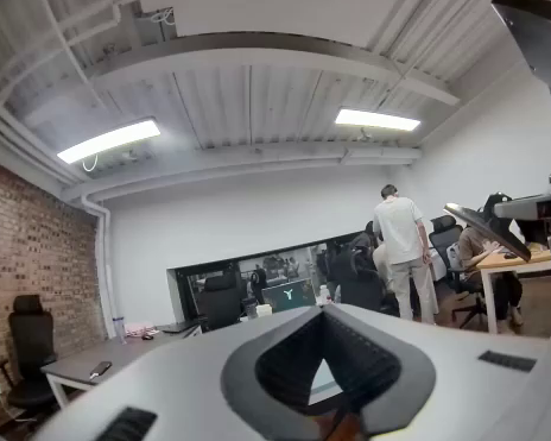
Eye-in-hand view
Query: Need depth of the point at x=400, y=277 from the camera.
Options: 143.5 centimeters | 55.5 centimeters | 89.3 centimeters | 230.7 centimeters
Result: 143.5 centimeters
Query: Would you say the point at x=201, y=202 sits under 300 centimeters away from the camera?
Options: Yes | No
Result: Yes
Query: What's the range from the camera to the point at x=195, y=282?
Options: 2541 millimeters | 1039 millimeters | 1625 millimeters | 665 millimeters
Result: 2541 millimeters
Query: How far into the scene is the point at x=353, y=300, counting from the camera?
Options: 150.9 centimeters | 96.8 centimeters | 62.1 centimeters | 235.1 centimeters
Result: 96.8 centimeters
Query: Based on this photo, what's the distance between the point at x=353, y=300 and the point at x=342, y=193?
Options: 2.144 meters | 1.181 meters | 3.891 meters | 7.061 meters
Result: 2.144 meters
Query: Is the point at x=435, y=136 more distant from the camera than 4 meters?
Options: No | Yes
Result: No
